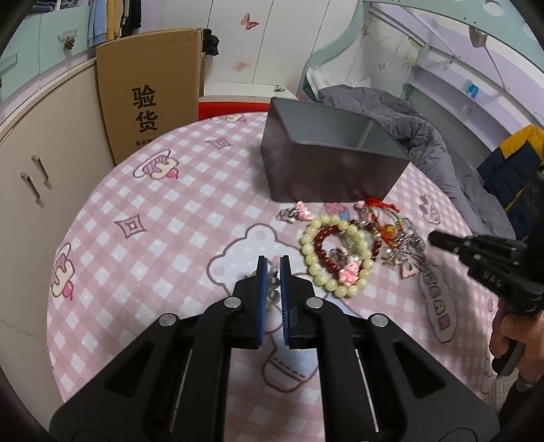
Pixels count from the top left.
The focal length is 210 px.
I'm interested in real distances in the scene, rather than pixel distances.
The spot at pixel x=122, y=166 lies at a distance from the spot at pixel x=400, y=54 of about 2.196 metres.
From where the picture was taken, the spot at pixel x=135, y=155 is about 0.201 metres away.
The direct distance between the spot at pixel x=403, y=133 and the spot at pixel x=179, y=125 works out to 1.154 metres.
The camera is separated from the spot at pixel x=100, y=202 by 0.151 metres.
